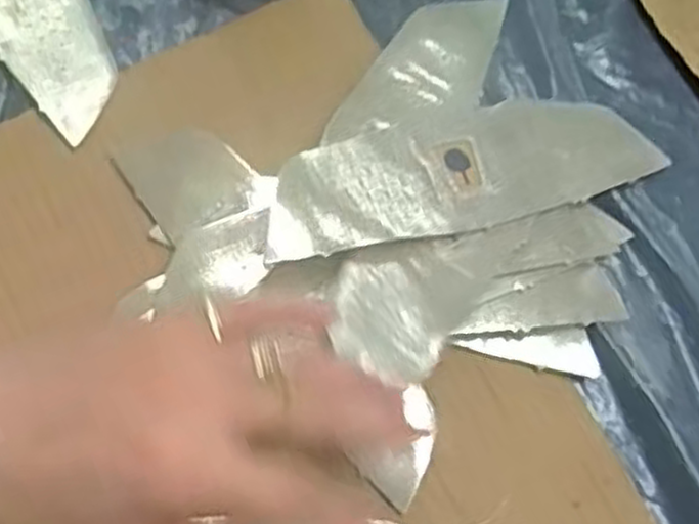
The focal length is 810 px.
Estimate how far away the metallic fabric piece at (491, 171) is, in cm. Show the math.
Edges: (267, 237), (670, 160)
Physical size ~ 17.0 cm
Apparent size = sqrt((670 - 267)**2 + (237 - 160)**2) = 410 px
Depth = focal length * physical size / apparent size = 810 * 17.0 / 410 = 33.6 cm
